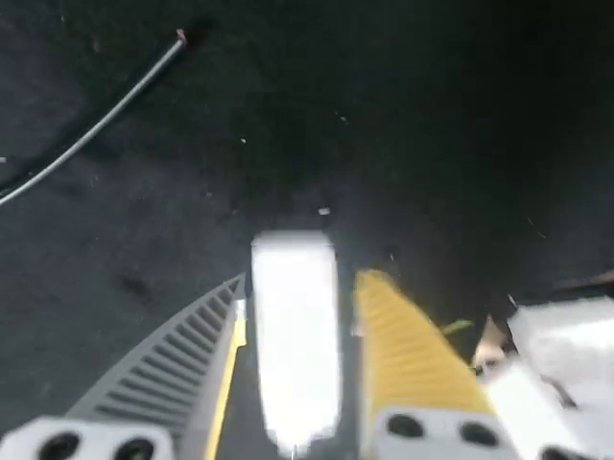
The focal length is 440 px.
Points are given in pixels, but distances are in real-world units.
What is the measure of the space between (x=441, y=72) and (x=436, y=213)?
2.02 inches

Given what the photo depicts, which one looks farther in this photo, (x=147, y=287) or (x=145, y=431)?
(x=147, y=287)

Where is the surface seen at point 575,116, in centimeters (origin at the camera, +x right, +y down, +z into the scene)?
(9.7, -3.7, 15.2)

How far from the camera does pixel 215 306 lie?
11.0 centimetres

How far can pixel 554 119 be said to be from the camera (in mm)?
151

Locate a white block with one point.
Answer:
[293, 346]

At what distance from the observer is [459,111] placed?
145mm

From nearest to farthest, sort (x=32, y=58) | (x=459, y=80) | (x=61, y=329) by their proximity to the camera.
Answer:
(x=32, y=58)
(x=459, y=80)
(x=61, y=329)

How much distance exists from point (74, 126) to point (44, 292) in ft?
0.21

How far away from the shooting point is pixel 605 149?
0.16 metres

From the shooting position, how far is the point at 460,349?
20.3 cm

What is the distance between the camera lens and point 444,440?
7.0cm

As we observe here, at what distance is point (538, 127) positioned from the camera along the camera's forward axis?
0.499ft

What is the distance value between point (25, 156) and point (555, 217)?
0.619 ft

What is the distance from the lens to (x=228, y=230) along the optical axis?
0.15 meters

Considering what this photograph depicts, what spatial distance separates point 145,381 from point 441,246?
0.12 metres

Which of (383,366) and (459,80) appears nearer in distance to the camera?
(383,366)

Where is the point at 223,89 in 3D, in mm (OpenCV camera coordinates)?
(-22, -40, 130)
